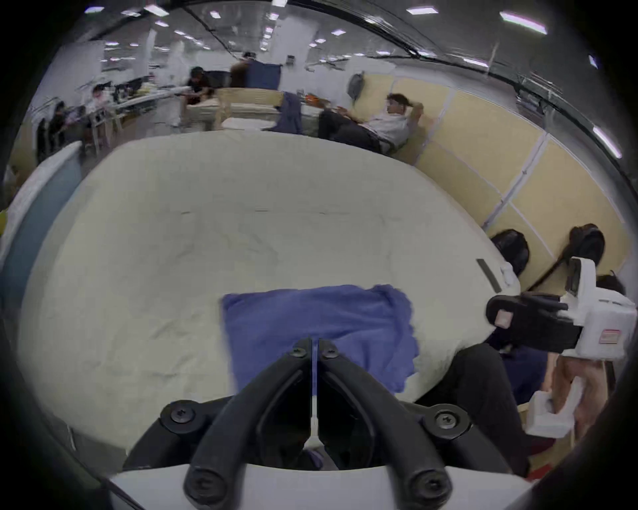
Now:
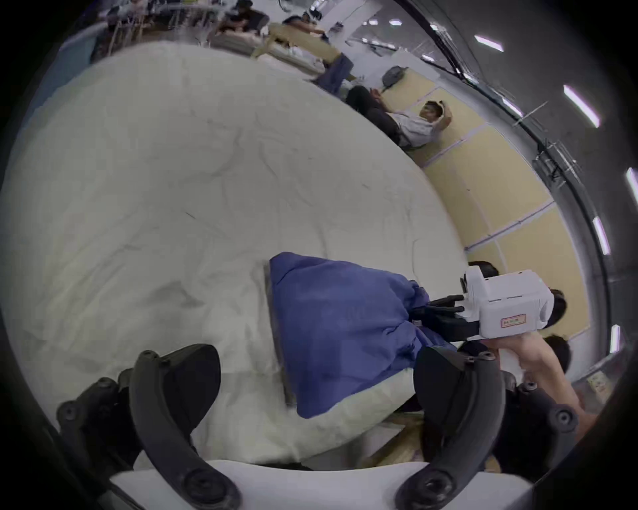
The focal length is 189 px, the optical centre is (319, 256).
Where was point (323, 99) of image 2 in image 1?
[280, 142]
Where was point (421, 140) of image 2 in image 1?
[401, 137]
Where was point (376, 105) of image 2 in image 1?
[346, 122]
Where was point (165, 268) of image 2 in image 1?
[165, 317]
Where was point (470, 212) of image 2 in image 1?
[475, 186]
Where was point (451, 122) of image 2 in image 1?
[424, 105]
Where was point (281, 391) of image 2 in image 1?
[238, 389]
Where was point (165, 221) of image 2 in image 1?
[163, 290]
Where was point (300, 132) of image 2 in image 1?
[254, 191]
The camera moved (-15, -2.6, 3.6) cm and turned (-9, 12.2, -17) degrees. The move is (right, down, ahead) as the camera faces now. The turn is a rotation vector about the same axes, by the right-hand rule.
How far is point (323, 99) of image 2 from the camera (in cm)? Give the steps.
Match in image 1: (280, 142)
Lens distortion: too large to triangulate
Estimated depth ~ 58.9 cm
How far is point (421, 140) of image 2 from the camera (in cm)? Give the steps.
Match in image 1: (401, 137)
Lens distortion: too large to triangulate
Estimated depth ~ 141.4 cm
